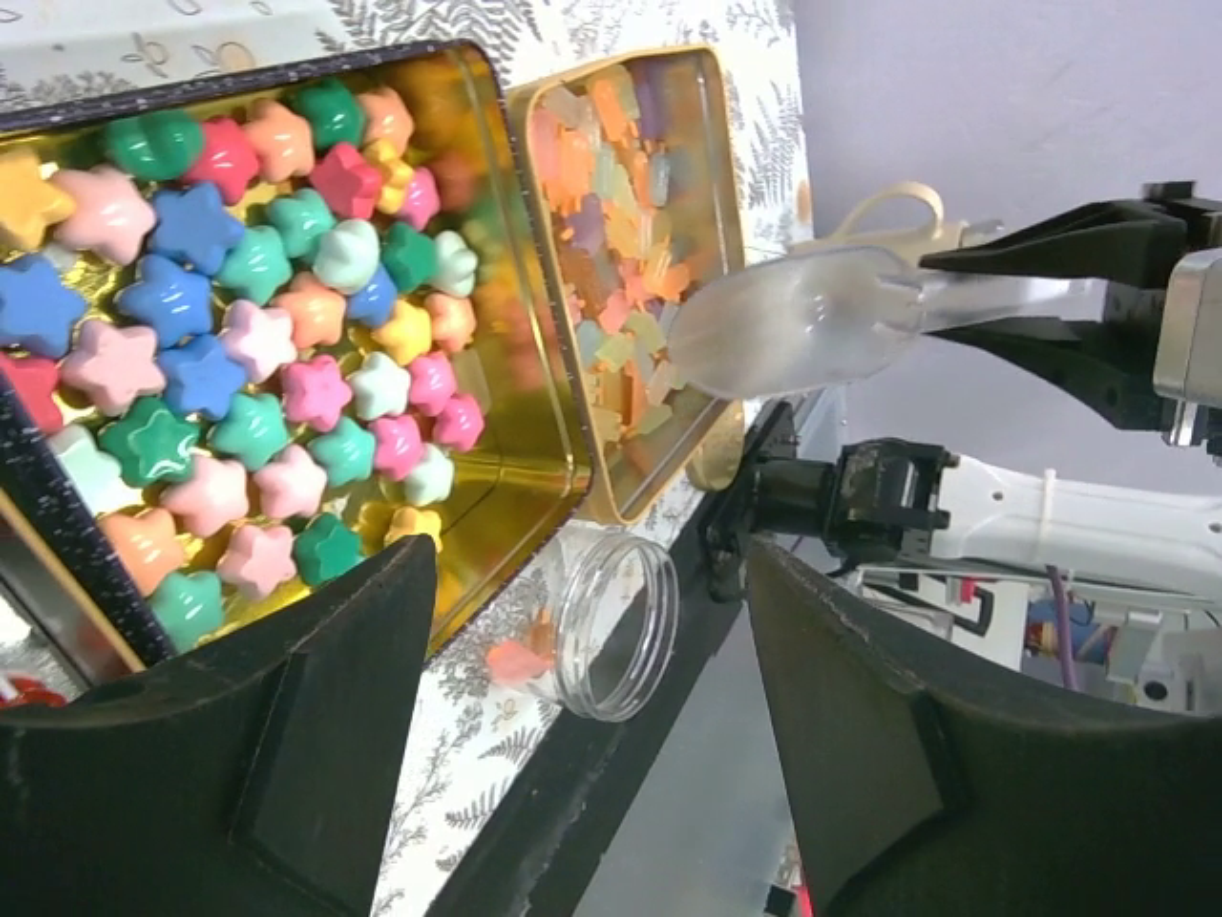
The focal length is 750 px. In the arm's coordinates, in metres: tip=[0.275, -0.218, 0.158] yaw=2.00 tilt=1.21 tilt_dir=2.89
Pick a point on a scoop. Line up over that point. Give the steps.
Scoop: pixel (787, 325)
Spot straight below the gripper: (222, 511)
Gap right in the picture ~ 0.191 m
Gap up in the picture ~ 0.067 m
Picture right, in the arm's axes = (cos(yaw), sin(yaw)) = (cos(2.00), sin(2.00)) = (-0.416, 0.909)
Picture up, in the arm's axes = (-sin(yaw), cos(yaw)) = (-0.909, -0.416)
Move = gap right * picture right + gap up * picture up = 0.191 * (-0.416, 0.909) + 0.067 * (-0.909, -0.416) = (-0.140, 0.146) m
Goal = tip + move = (0.275, -0.218) + (-0.140, 0.146) = (0.135, -0.072) m
Length of the move = sqrt((-0.140)**2 + 0.146**2) = 0.202 m
Lined up before the move (within 0.02 m)? 0.202 >= 0.02, so no
